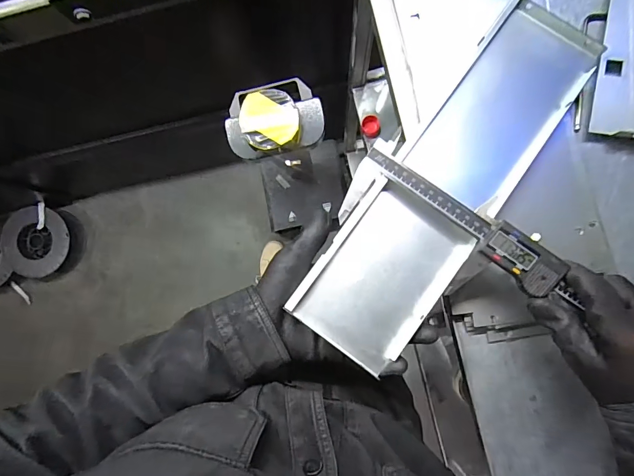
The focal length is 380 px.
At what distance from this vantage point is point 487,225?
0.358m

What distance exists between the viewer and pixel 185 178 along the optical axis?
140.8cm

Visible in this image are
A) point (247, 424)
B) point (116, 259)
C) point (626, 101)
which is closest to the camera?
point (247, 424)

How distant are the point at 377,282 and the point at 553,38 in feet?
1.032

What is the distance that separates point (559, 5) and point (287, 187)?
3.149 ft

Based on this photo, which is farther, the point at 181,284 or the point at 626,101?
the point at 181,284

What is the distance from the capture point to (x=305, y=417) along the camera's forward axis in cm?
31.3

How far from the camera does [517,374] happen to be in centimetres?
42.4

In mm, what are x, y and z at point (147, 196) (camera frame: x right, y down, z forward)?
(-668, -161, 1452)

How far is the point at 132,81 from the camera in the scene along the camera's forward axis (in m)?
1.388

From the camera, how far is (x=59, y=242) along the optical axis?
1.416 metres

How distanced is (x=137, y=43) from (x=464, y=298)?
4.783 feet

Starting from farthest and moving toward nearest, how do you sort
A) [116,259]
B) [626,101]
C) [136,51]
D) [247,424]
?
[116,259] → [136,51] → [626,101] → [247,424]

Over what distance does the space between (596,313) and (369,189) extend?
21.1 cm

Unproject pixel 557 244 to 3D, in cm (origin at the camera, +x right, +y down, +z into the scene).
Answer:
(24.8, 0.7, 40.8)

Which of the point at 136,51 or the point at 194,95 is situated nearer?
the point at 136,51

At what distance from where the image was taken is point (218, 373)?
1.110 ft

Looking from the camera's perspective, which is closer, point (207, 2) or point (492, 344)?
point (492, 344)

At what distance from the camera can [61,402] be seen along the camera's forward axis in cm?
30.0

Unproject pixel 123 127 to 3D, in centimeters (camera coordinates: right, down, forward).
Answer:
(-75.2, -42.5, 143.1)

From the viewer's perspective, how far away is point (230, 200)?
4.754ft

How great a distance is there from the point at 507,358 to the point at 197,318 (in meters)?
0.333

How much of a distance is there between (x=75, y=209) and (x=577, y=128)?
64.00 inches
